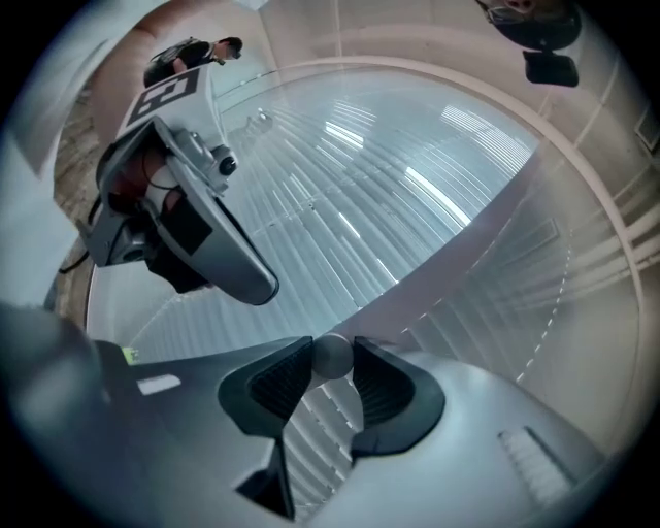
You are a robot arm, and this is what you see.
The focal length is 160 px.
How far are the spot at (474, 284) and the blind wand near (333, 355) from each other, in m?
0.169 meters
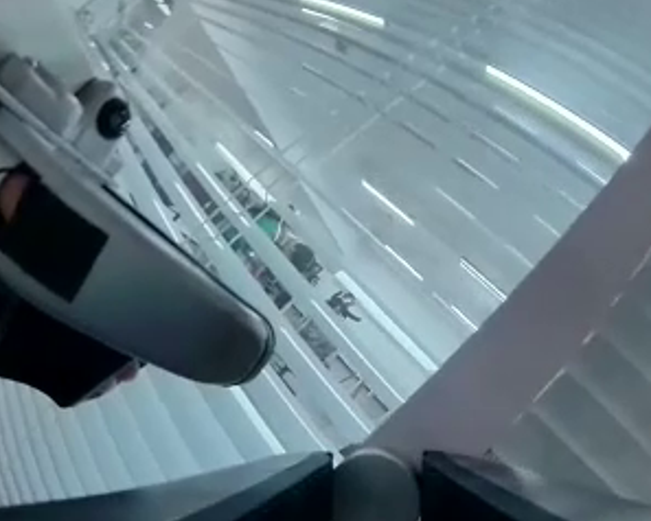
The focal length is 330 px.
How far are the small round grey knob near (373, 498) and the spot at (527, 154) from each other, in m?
0.200 meters
